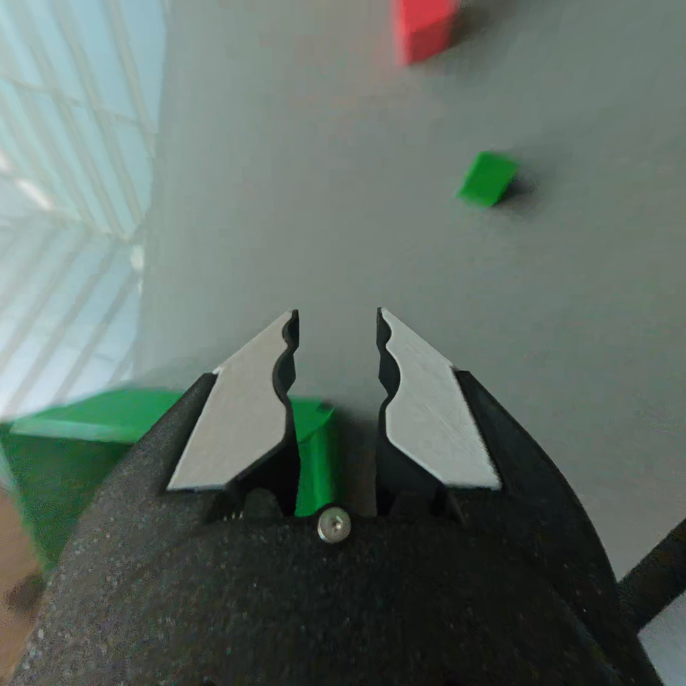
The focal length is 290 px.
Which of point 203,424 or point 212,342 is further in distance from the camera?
point 212,342

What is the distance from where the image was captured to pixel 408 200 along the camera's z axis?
225 mm

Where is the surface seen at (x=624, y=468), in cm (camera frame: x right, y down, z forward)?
(23.7, 10.6, 24.3)

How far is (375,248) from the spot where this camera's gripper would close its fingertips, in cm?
11.2

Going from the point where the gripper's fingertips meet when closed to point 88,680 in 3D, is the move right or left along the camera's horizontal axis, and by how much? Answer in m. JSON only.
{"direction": "left", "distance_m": 0.032}

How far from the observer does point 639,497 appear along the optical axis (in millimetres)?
246

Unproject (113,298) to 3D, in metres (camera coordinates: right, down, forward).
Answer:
(-0.249, -0.048, 0.311)

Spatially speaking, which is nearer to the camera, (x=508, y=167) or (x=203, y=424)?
(x=203, y=424)

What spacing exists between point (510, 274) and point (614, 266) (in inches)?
2.68

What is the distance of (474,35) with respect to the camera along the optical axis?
19.0cm

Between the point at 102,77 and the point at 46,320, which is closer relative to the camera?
the point at 102,77

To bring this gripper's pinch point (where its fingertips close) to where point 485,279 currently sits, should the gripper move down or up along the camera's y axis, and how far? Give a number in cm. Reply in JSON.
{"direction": "up", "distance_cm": 3.6}

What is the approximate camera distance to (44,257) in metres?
0.316

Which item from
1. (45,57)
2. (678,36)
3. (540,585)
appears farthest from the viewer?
(45,57)

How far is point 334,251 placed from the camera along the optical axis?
24.8 cm

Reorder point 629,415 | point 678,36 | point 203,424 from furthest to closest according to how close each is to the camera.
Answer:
point 629,415
point 678,36
point 203,424

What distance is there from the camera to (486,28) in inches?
7.41

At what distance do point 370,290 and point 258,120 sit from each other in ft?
0.538

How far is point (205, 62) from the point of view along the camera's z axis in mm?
229

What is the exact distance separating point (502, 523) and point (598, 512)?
30.5cm

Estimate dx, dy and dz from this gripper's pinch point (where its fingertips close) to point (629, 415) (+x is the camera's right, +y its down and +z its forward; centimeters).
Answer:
(23.0, 7.3, 7.9)

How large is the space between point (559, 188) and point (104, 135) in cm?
38.4

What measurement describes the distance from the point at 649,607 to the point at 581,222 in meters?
0.484

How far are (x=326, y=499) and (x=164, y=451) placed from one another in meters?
0.221

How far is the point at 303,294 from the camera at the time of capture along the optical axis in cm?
26.5

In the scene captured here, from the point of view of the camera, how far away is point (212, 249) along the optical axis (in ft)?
0.891

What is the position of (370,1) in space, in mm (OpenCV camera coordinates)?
(19, -234, 197)
